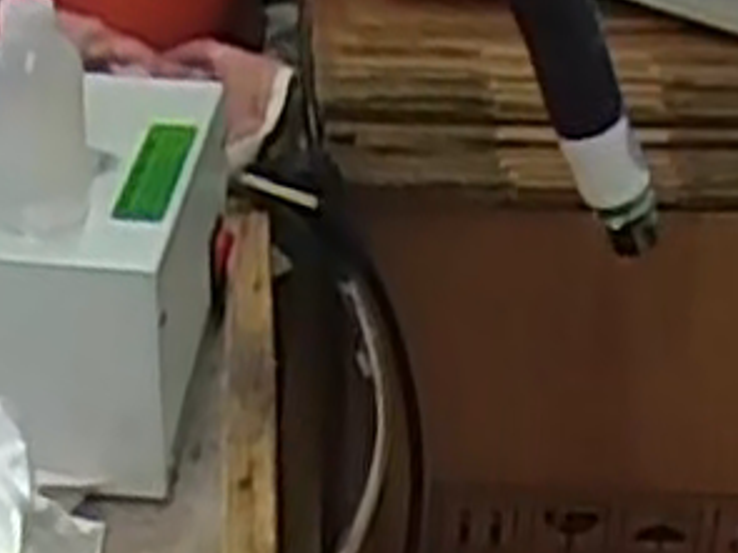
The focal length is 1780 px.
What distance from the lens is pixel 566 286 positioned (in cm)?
91.9

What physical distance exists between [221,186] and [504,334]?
225mm

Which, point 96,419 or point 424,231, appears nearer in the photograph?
point 96,419

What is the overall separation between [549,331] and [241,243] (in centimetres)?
21.7

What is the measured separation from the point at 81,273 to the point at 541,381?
40.9 cm

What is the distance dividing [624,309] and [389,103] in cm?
17.8

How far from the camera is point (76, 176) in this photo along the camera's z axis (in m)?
0.667

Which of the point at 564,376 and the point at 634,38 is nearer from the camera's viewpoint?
the point at 634,38

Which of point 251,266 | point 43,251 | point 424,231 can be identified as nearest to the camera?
point 43,251

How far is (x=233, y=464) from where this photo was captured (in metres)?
0.668

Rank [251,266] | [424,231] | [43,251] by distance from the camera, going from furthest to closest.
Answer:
[424,231], [251,266], [43,251]

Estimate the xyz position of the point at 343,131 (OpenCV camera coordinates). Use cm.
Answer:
(-1.2, -7.1, 86.7)

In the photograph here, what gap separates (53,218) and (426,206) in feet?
0.878

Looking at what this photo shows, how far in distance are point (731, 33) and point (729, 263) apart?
0.117 m

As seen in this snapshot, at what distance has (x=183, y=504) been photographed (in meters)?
0.681

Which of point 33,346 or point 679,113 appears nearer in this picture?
point 33,346

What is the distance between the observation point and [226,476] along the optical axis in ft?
2.185

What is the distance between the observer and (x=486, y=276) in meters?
0.918

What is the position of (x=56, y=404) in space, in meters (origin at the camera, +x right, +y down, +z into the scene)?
(-0.116, 0.047, 0.659)

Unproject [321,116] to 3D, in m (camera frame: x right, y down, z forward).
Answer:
(-0.023, -0.078, 0.867)

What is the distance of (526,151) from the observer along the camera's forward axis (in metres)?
0.867

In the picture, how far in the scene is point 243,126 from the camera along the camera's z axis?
86.8 cm

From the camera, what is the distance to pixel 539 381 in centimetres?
99.1
